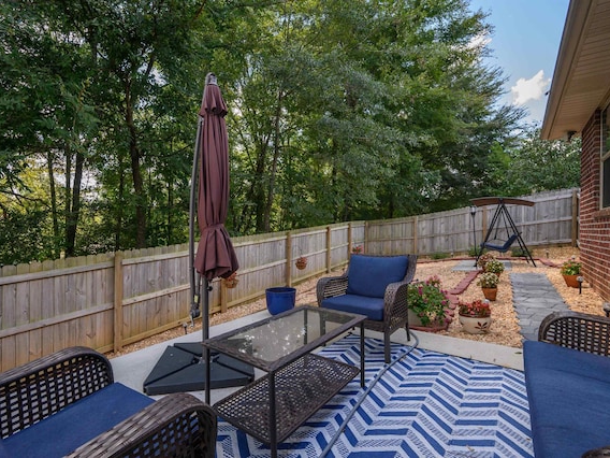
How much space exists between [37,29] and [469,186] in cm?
1479

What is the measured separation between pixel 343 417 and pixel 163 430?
4.51 feet

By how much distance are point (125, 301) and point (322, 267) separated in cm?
543

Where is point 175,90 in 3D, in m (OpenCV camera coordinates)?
(-1.96, -2.09, 4.99)

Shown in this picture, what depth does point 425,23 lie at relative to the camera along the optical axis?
40.5 ft

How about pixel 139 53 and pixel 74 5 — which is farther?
pixel 139 53

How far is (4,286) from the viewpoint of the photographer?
9.05ft

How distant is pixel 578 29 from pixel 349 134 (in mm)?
5434

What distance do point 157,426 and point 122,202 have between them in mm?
4954

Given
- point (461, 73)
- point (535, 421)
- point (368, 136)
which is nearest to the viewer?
point (535, 421)

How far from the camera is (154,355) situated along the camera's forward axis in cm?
322

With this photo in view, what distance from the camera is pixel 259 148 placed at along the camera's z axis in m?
8.52

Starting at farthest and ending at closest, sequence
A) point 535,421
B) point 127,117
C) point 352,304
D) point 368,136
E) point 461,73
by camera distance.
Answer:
1. point 461,73
2. point 368,136
3. point 127,117
4. point 352,304
5. point 535,421

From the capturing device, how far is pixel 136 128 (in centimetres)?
512

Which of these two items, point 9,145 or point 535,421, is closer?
point 535,421

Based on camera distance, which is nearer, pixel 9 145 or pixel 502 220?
pixel 9 145

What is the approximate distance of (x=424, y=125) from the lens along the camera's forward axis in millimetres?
12553

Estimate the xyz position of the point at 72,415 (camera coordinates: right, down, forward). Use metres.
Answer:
(-1.03, 0.83, 1.45)

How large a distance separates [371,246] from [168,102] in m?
8.47

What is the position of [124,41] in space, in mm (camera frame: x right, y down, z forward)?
(-2358, -2440, 4270)

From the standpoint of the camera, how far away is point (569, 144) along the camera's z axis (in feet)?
37.8

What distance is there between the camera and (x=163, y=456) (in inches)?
46.0

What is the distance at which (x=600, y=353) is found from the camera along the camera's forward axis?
212cm
